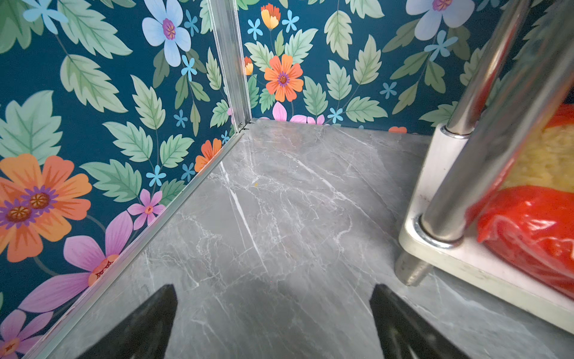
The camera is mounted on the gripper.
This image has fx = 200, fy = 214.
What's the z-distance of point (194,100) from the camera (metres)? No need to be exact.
0.38 m
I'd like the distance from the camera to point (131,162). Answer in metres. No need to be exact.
0.29 m
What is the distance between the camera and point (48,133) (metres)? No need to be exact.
0.20 m
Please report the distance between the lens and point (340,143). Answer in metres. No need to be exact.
0.36 m
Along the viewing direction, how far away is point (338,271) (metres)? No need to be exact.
0.20 m
